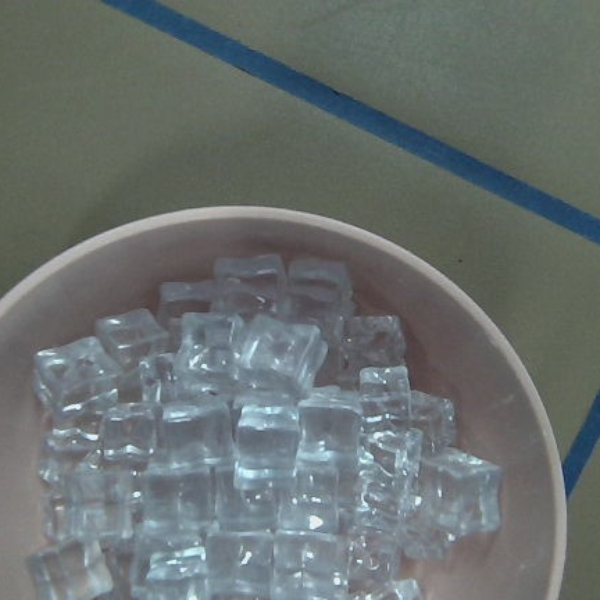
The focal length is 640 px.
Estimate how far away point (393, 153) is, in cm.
28.4
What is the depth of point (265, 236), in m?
0.202
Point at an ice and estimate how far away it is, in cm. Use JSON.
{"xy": [68, 570], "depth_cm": 24.4}
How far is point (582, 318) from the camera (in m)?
0.293
